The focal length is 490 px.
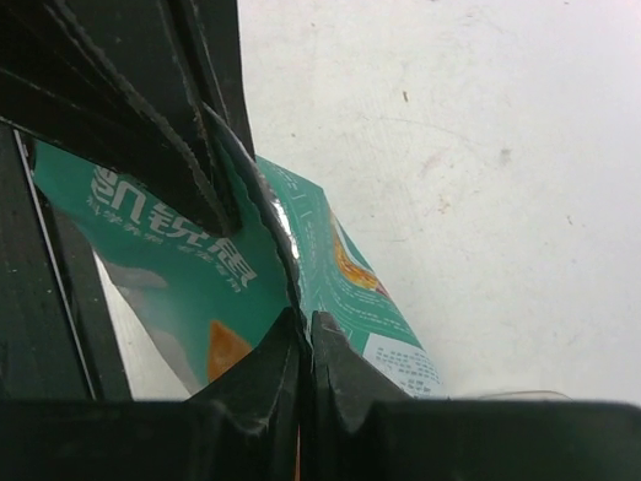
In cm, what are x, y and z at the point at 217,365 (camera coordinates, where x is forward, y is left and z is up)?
(20.0, 4.3, -5.2)

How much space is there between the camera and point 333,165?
1.640 ft

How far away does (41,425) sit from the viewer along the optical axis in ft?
0.103

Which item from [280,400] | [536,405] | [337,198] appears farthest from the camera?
[337,198]

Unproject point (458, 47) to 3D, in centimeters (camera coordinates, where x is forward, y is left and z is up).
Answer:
(54.9, -15.5, 21.7)

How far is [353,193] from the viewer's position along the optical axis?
0.499 meters

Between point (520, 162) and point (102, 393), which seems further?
point (520, 162)

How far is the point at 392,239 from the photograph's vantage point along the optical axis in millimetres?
500

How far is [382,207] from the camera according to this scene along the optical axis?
0.503 meters

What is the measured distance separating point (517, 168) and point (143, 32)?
0.527 m

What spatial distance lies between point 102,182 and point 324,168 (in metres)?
0.349

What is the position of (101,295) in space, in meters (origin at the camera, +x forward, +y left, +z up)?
(0.441, 0.202, -0.050)

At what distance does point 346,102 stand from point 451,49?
0.462ft

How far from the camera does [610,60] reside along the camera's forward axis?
1.924ft

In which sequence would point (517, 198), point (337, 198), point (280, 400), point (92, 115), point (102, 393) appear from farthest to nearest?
point (517, 198) > point (337, 198) > point (102, 393) > point (92, 115) > point (280, 400)

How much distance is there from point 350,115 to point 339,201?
0.306 feet

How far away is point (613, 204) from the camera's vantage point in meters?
0.557

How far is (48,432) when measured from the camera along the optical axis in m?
0.031

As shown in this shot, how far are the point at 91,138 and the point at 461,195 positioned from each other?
0.457 metres

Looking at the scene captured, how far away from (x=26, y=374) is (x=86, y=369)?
49 mm

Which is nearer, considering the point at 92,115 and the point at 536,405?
the point at 536,405

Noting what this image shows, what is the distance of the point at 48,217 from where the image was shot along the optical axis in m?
0.442

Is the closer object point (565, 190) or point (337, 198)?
point (337, 198)
